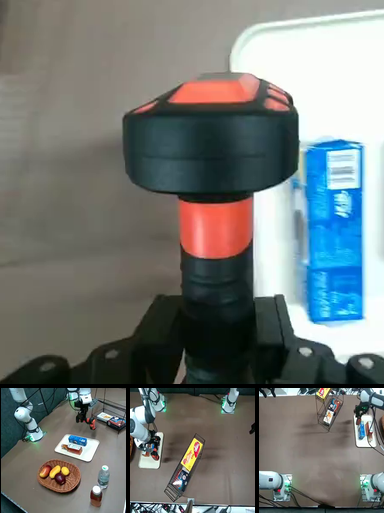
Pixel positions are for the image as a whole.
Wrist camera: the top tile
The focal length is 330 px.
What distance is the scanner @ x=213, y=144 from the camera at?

0.085 metres

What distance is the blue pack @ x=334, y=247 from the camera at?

0.308 metres

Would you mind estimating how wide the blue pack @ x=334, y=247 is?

0.052 metres

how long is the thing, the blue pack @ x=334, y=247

0.175 metres

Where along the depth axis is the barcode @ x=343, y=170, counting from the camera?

0.288 metres

